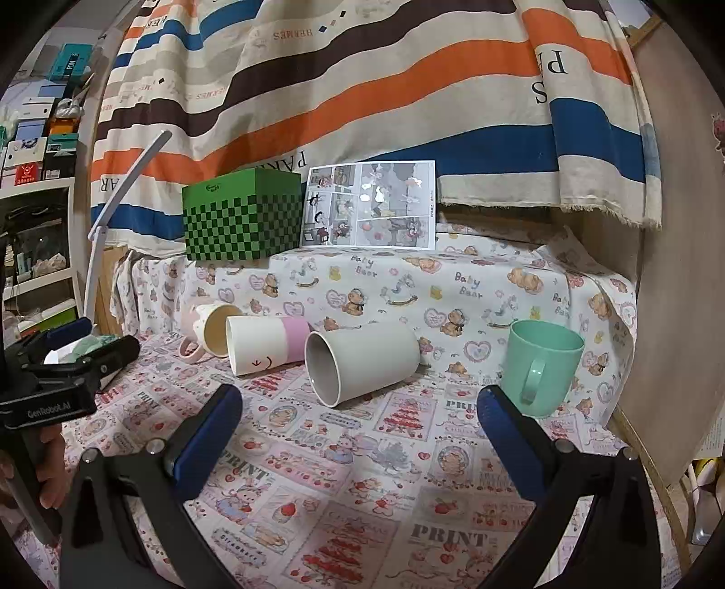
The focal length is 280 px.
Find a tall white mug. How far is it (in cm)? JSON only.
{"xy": [348, 363], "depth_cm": 26.4}
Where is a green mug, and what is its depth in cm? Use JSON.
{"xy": [542, 350], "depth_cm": 21.7}
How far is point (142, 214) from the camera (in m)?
0.452
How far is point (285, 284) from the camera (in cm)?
39.2
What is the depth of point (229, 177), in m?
0.342
